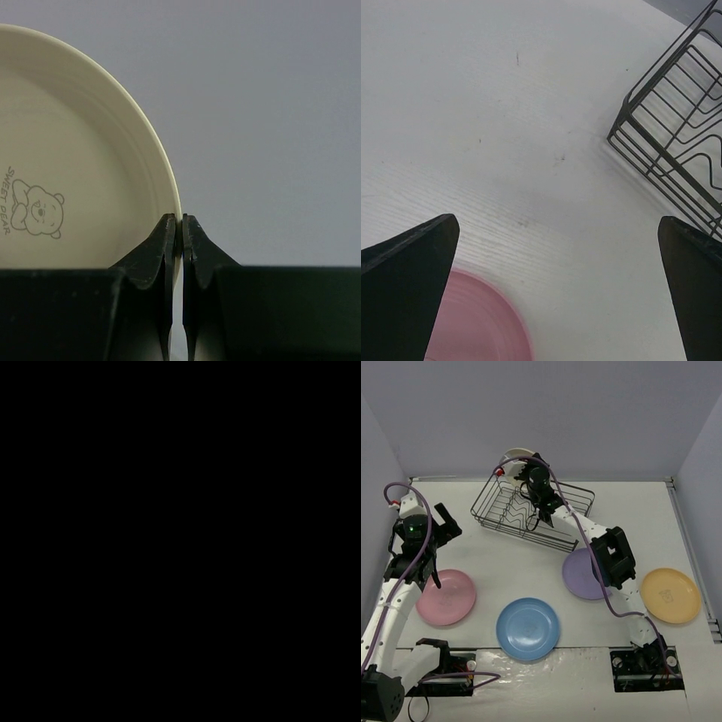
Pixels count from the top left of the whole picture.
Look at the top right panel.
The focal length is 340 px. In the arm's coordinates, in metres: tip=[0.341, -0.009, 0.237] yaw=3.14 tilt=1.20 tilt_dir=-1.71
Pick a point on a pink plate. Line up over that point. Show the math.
Pink plate: at (483, 344)
Going straight down, the gripper lands at: (495, 259)
Offset right in the image ≈ -0.006 m
Offset up in the image ≈ -0.080 m
Image right, in the arm's axes = (cos(yaw), sin(yaw)) = (cos(3.14), sin(3.14)) = (-1.000, 0.002)
Image up, in the arm's axes = (-sin(yaw), cos(yaw)) = (-0.002, -1.000)
Move = offset right × image right + offset up × image up = -0.006 × (-1.000, 0.002) + (-0.080) × (-0.002, -1.000) = (0.006, 0.080) m
New position = tip + move = (0.341, -0.009) + (0.006, 0.080) = (0.347, 0.071) m
Length of the move = √(0.006² + 0.080²) = 0.080 m
Lined up before moving (within 0.02 m)? 0.080 ≥ 0.02, so no
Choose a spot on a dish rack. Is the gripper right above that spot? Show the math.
Dish rack: at (714, 160)
Going straight down, the gripper lands at: (495, 259)
Offset right in the image ≈ 0.276 m
Offset up in the image ≈ 0.134 m
Image right, in the arm's axes = (cos(yaw), sin(yaw)) = (cos(3.14), sin(3.14)) = (-1.000, 0.002)
Image up, in the arm's axes = (-sin(yaw), cos(yaw)) = (-0.002, -1.000)
Move = offset right × image right + offset up × image up = 0.276 × (-1.000, 0.002) + 0.134 × (-0.002, -1.000) = (-0.276, -0.133) m
New position = tip + move = (0.341, -0.009) + (-0.276, -0.133) = (0.065, -0.142) m
Length of the move = √((-0.276)² + (-0.133)²) = 0.306 m
Lined up (within 0.02 m)? 0.306 ≥ 0.02, so no
